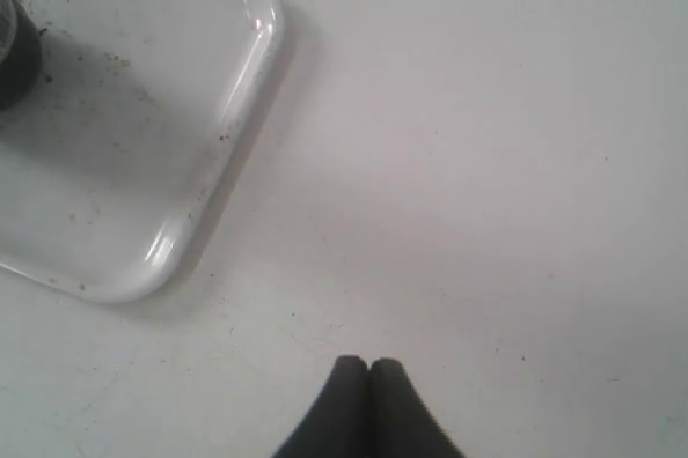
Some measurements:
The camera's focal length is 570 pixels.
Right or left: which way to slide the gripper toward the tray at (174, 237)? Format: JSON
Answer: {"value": "left"}
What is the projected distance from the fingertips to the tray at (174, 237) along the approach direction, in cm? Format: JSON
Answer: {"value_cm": 17.3}
